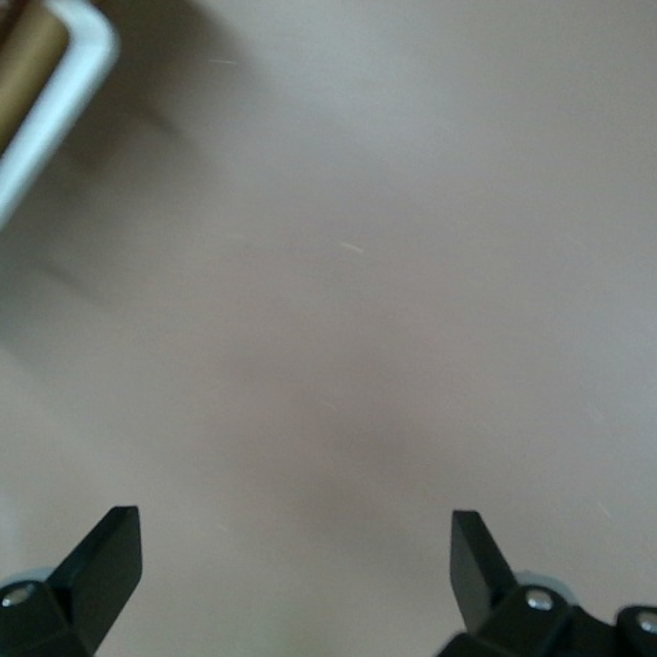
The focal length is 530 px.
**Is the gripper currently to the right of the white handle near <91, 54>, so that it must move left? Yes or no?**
yes

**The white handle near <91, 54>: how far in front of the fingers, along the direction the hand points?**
Still 6.4 inches.

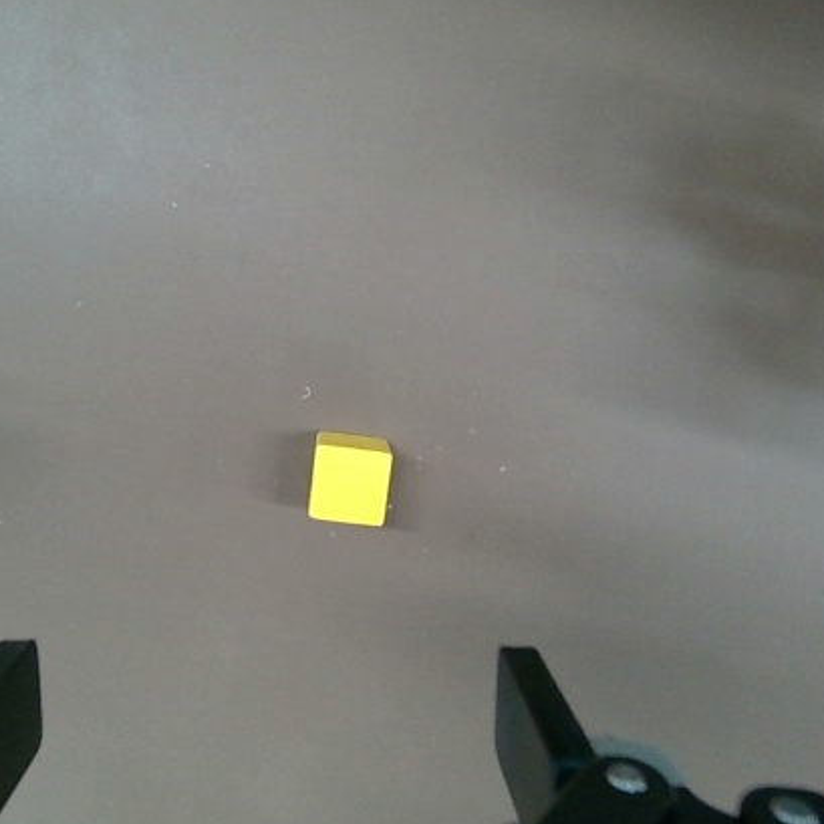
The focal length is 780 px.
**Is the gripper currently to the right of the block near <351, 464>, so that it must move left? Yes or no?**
no

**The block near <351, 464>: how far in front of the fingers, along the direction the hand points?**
Still 13.4 inches.

